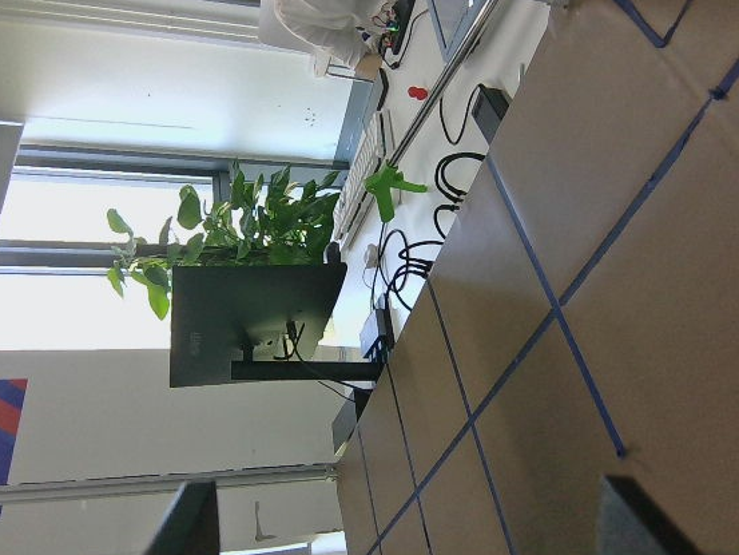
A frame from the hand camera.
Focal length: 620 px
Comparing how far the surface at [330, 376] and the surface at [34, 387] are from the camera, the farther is the surface at [34, 387].
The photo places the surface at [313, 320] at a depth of 1.28 m.
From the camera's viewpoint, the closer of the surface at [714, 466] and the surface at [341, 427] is the surface at [714, 466].
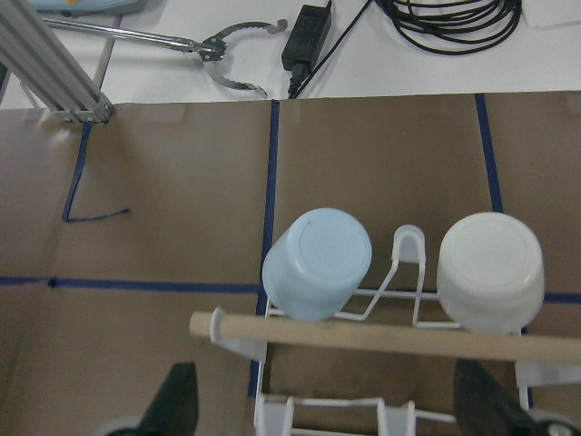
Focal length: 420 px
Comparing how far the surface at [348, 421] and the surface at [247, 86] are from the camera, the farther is the surface at [247, 86].
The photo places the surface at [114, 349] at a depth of 0.42 m.
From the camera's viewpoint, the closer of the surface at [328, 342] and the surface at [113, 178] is the surface at [328, 342].
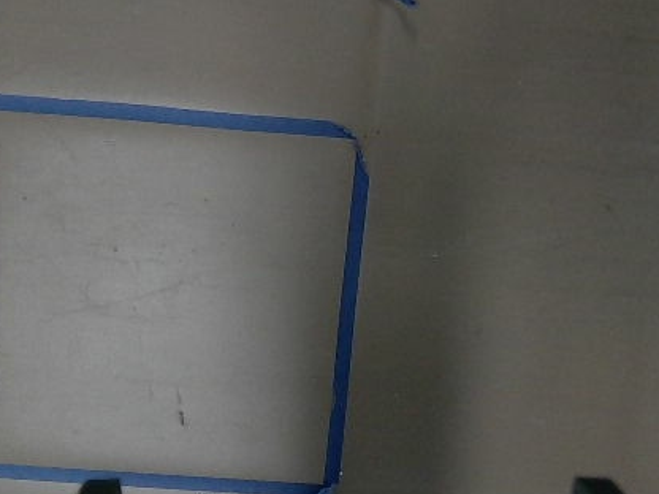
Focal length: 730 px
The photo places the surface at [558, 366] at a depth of 0.49 m.
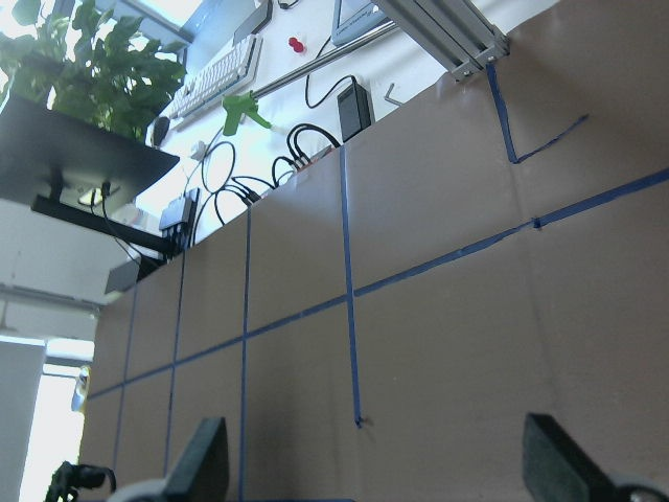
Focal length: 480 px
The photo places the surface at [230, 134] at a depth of 1.07 m.
